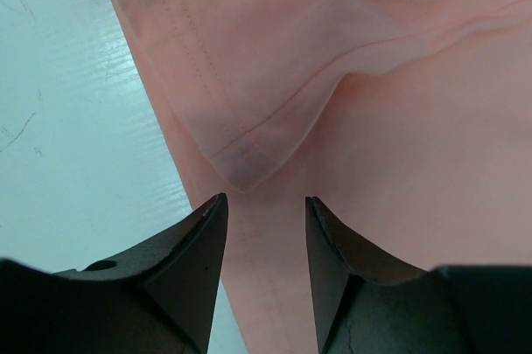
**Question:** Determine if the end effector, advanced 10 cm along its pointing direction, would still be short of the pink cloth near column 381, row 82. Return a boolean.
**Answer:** False

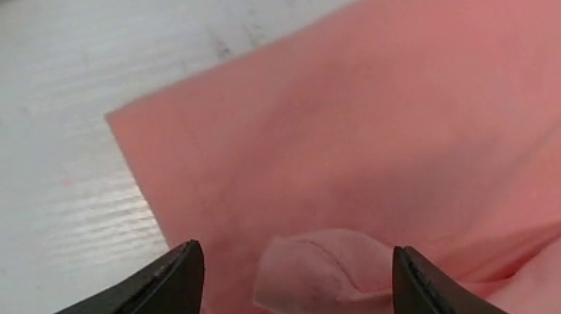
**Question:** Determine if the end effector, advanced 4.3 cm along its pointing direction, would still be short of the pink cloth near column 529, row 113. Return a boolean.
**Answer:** True

